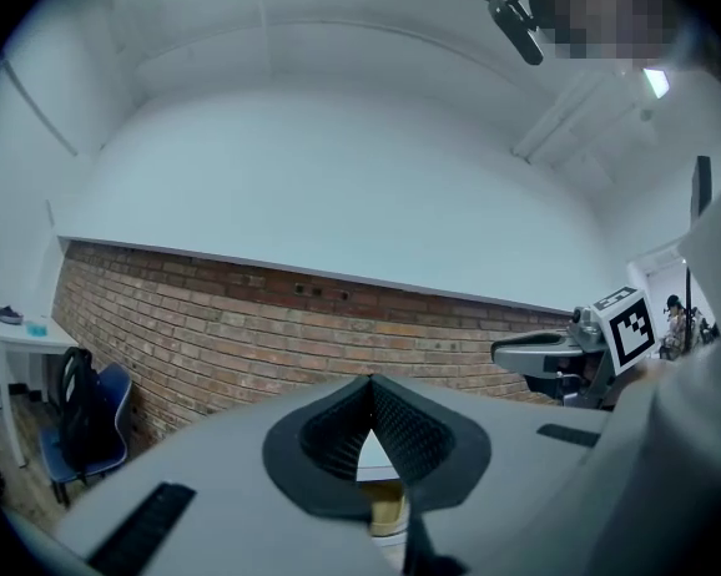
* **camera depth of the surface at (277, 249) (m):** 0.661
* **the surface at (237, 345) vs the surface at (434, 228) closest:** surface at (237, 345)
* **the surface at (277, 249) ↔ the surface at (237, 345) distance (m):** 0.431
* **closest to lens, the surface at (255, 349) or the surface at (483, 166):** surface at (255, 349)
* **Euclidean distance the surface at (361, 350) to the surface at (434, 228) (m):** 0.625
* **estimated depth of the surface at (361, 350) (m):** 0.761
